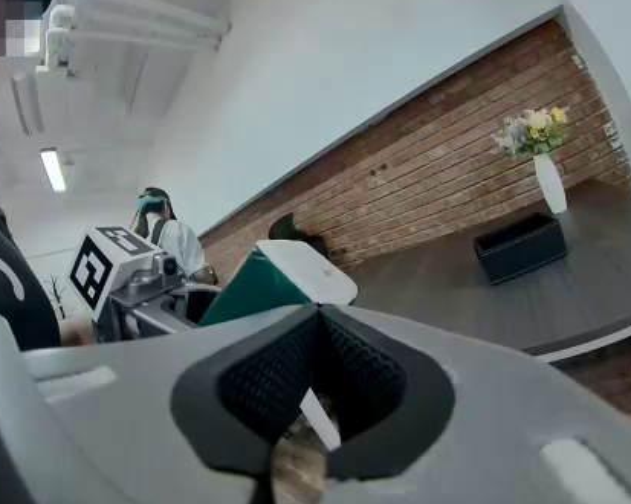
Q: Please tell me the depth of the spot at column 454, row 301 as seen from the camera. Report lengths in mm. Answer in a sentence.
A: The spot at column 454, row 301 is at a depth of 518 mm.
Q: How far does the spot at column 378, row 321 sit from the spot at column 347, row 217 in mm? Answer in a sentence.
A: From the spot at column 347, row 217 to the spot at column 378, row 321 it is 1187 mm.
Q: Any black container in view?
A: yes
